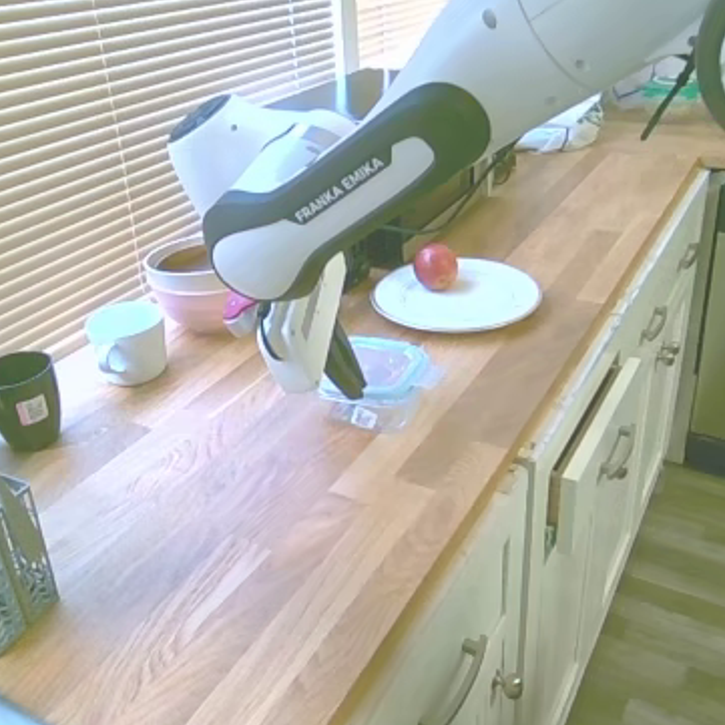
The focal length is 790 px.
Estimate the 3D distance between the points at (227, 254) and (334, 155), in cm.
12.1
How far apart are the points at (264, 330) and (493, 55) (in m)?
0.331
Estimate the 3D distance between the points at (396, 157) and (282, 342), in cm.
26.2
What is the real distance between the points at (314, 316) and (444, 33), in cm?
34.8
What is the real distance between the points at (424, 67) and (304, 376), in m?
0.333
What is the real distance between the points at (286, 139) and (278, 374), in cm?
21.9
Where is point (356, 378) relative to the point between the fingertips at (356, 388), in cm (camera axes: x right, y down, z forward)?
0.0, -1.3, -2.3
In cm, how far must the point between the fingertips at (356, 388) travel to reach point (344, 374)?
3.7
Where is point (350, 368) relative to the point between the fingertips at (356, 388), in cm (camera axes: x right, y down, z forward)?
-0.7, -2.4, -3.2
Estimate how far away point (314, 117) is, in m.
0.649
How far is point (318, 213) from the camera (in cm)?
54.3
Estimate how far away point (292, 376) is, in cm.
72.9
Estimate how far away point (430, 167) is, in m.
0.497
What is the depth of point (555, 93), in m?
0.476
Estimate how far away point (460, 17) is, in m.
0.475
